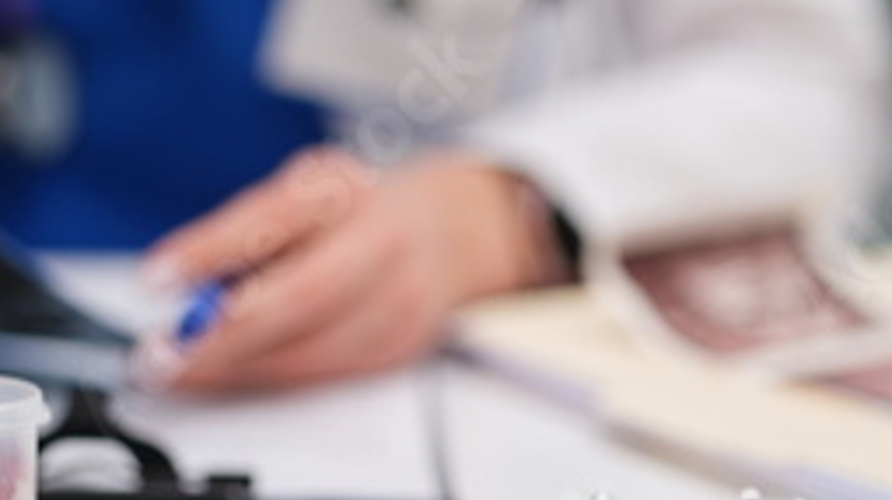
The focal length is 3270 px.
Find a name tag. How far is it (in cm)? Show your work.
Location: (404, 15)
Opposite edges: (271, 22), (536, 5)
Apparent span = sqrt((536 - 271)^2 + (22 - 5)^2) = 266 px
Physical span ≈ 8.9 cm
Distance from the camera = focal length * physical span / apparent span = 3270 * 8.9 / 266 = 109.4 cm
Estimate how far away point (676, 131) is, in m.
1.001
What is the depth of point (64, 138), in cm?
112.0
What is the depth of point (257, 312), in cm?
84.1
